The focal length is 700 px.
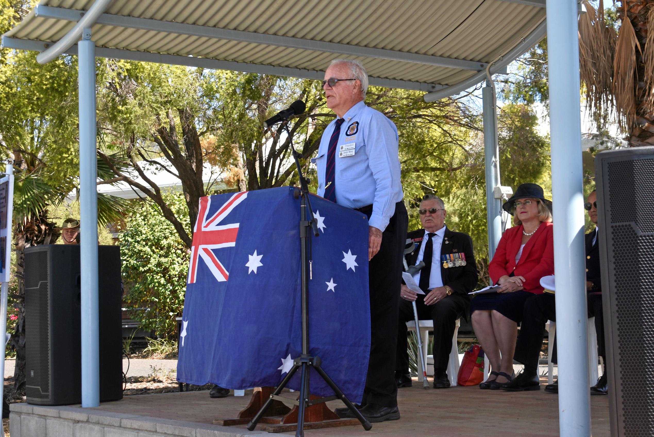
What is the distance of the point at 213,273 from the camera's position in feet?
12.0

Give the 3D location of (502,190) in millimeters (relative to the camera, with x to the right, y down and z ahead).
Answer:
(1787, -285, 7152)

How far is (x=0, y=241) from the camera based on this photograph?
18.4 ft

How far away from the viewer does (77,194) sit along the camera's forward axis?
12.2 meters

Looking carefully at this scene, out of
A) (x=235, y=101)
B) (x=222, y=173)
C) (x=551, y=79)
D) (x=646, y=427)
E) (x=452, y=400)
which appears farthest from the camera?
(x=222, y=173)

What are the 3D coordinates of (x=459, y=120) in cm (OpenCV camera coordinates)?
(229, -169, 1216)

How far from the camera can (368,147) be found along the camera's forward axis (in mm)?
3932

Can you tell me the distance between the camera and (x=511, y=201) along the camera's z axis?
6.39 metres

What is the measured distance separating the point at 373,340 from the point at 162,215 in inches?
565

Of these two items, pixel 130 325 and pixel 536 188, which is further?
pixel 130 325

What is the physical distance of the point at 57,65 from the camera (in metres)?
9.73

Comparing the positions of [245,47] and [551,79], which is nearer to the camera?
[551,79]

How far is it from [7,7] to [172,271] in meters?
7.67

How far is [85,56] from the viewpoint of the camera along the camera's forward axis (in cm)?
559

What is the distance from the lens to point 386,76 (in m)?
7.64

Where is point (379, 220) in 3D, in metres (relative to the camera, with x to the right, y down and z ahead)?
(0.28, 0.01, 3.82)

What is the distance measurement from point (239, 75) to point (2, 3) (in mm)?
3690

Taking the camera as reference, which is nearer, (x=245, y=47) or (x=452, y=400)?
(x=452, y=400)

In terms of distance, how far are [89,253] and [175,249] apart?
12.2 meters

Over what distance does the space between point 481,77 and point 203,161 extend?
8.55m

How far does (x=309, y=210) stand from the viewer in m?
3.57

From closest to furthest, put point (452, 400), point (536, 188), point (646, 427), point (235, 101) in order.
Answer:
point (646, 427)
point (452, 400)
point (536, 188)
point (235, 101)

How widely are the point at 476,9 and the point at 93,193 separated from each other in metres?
3.64
